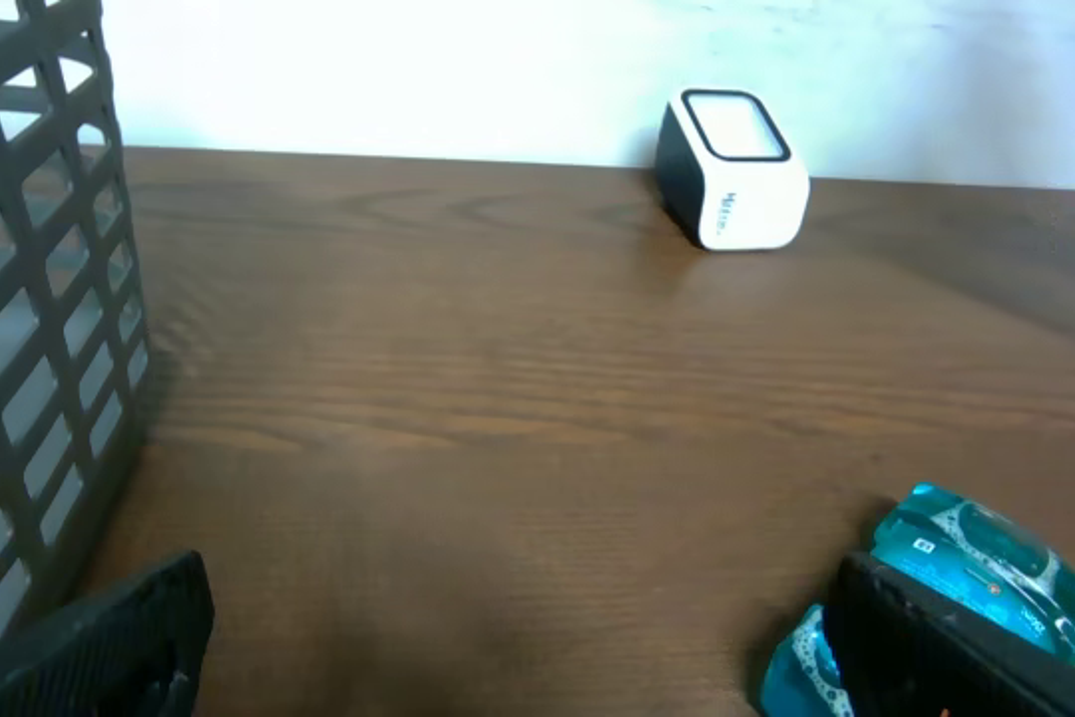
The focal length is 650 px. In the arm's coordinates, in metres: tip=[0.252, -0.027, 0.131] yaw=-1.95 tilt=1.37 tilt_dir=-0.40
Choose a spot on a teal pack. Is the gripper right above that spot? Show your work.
Teal pack: at (954, 544)
Going straight down, the gripper lands: below the image
Offset right in the image ≈ 0.154 m
Offset up in the image ≈ 0.074 m
Image right, in the arm's axes = (cos(yaw), sin(yaw)) = (cos(-1.95), sin(-1.95)) = (-0.370, -0.929)
Image up, in the arm's axes = (-sin(yaw), cos(yaw)) = (0.929, -0.370)
Move = offset right × image right + offset up × image up = 0.154 × (-0.370, -0.929) + 0.074 × (0.929, -0.370) = (0.012, -0.170) m
Goal = tip + move = (0.252, -0.027) + (0.012, -0.170) = (0.264, -0.197) m
Distance to move = √(0.012² + (-0.170)²) = 0.170 m
Lined up (within 0.02 m)? 0.170 ≥ 0.02, so no
